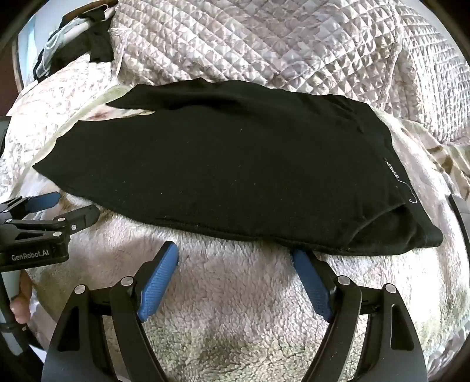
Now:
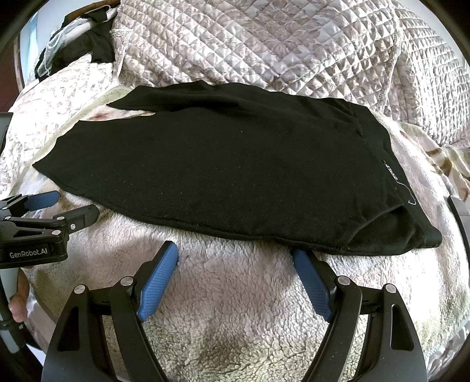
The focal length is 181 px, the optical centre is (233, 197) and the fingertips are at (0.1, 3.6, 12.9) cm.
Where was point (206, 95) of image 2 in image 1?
[206, 93]
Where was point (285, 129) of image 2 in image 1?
[285, 127]
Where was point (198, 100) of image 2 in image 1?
[197, 98]
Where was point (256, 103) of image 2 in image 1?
[256, 100]
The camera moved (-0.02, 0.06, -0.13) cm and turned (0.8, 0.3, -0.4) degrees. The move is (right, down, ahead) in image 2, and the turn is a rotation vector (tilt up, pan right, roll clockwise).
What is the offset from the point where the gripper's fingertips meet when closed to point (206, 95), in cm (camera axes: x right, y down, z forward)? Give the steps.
Match in image 1: (206, 93)
Lens distortion: too large to triangulate
Depth by eye ≈ 25.3 cm
Right of the camera ≈ -4.3 cm
Down from the camera ≈ -16.0 cm
Offset = (right, down, depth) - fingertips = (-4.3, -16.0, 25.3) - (0.1, 3.6, 12.9) = (-4.4, -19.6, 12.4) cm
Between the fingers? no
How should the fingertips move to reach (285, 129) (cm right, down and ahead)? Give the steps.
Match in image 1: (285, 127)
Lens distortion: small
Without the rotation = (285, 127) rotated by (-0.8, -0.3, 0.4) degrees = (284, 130)
Parallax in x = 284 - 285 = -1 px, too small to triangulate
Depth by eye ≈ 21.1 cm
Right of the camera ≈ 6.5 cm
Down from the camera ≈ -8.5 cm
Offset = (right, down, depth) - fingertips = (6.5, -8.5, 21.1) - (0.1, 3.6, 12.9) = (6.4, -12.1, 8.2) cm
Between the fingers? no
